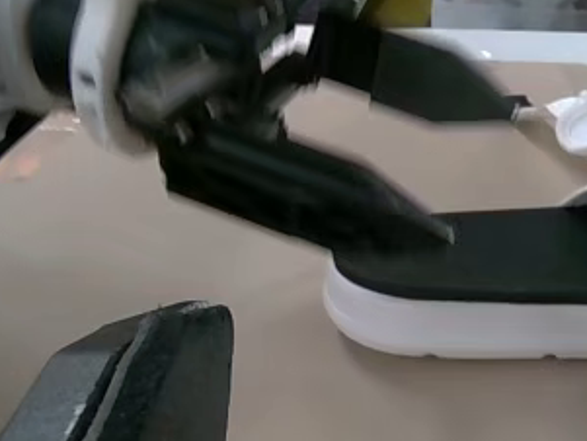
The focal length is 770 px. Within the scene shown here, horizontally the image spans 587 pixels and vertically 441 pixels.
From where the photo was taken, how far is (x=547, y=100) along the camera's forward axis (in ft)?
1.669

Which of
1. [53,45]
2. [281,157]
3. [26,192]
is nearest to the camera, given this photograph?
[281,157]

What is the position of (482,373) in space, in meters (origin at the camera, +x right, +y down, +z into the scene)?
(0.068, 0.055, 0.266)

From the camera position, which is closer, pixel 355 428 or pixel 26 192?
pixel 355 428

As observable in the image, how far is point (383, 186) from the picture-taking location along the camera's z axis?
0.191 metres

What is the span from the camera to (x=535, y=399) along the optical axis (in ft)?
0.827

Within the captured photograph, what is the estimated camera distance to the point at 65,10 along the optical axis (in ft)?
0.783

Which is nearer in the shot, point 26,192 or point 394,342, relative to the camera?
point 394,342

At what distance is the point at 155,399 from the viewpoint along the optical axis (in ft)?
0.241

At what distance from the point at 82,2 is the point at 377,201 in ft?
0.367

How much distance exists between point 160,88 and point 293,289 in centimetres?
13.0

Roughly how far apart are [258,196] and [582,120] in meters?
0.245

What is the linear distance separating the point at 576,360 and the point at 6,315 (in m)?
0.222

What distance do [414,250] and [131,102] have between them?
89mm

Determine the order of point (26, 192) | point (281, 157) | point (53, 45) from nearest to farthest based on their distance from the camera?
point (281, 157)
point (53, 45)
point (26, 192)

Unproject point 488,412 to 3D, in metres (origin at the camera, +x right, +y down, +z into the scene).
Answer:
(0.065, 0.065, 0.248)

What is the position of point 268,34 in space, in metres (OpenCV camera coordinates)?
(-0.007, -0.054, 0.228)

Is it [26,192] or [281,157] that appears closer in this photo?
[281,157]

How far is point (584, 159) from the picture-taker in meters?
0.428

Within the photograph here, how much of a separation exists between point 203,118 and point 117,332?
0.454 feet

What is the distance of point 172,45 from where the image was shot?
21.6cm

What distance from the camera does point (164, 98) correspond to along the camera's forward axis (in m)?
0.212

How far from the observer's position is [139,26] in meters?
0.217
